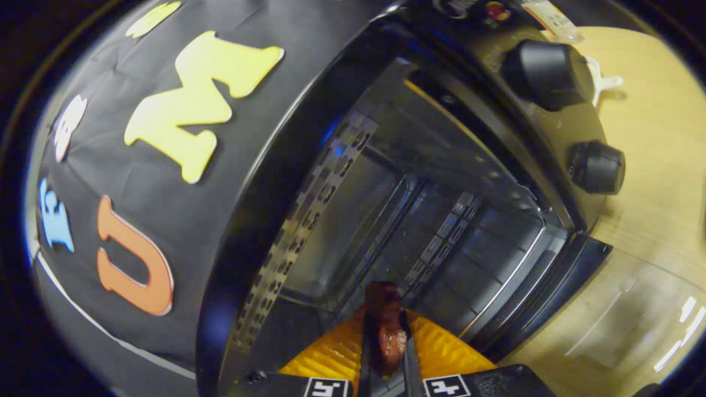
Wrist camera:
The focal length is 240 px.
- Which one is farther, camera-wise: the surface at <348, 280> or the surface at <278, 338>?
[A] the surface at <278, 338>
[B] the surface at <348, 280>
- B
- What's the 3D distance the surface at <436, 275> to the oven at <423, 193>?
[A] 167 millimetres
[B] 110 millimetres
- B
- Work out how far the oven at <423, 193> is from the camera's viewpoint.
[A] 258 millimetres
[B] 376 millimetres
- A
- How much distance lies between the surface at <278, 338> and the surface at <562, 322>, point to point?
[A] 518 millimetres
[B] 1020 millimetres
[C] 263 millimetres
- C
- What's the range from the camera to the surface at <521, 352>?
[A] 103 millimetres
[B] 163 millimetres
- A
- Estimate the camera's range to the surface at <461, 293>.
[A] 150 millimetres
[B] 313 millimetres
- A
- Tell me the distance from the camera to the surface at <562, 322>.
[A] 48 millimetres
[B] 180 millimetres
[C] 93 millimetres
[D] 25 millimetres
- C
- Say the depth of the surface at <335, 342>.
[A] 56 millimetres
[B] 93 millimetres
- B
